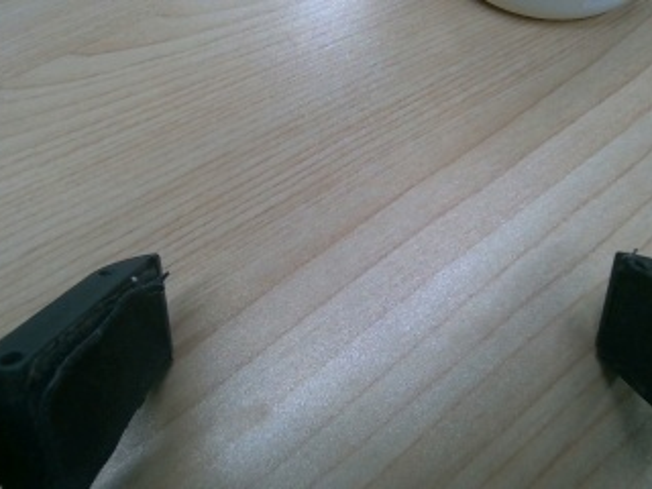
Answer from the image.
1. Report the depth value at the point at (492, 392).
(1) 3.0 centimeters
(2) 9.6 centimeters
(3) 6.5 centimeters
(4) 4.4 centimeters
(2)
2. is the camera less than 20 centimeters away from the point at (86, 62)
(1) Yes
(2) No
(1)
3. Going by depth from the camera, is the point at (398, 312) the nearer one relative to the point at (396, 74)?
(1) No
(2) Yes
(2)
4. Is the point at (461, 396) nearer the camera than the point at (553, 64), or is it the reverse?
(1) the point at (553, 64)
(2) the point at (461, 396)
(2)
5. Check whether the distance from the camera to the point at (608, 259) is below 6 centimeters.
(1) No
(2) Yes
(1)
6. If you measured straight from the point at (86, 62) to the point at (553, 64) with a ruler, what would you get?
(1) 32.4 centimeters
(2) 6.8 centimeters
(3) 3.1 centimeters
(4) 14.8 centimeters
(4)
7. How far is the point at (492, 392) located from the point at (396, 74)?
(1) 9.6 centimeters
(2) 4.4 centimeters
(1)
